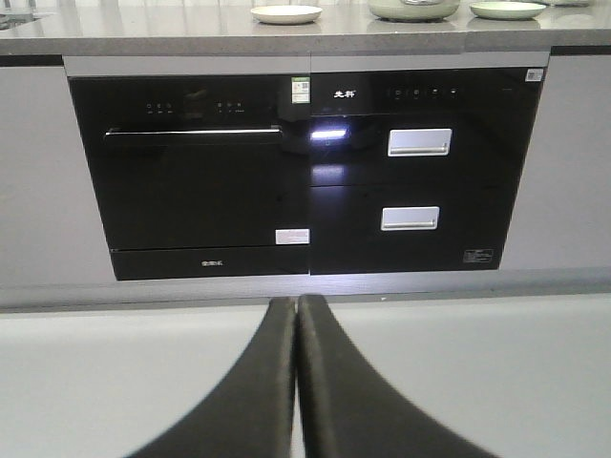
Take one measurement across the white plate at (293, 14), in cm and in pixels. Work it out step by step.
Physical size ≈ 17.0 cm
Opposite edges: (253, 14), (319, 14)
Size in pixels = 319 − 253 = 66 px
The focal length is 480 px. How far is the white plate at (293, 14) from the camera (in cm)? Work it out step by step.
Depth = focal length × physical size ÷ size in pixels = 480 × 17.0 ÷ 66 = 123.6 cm
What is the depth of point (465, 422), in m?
1.128
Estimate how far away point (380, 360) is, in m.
1.299
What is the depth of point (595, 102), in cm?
121.6
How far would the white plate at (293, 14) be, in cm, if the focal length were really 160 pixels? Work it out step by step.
Depth = focal length × physical size ÷ size in pixels = 160 × 17.0 ÷ 66 = 41.2 cm
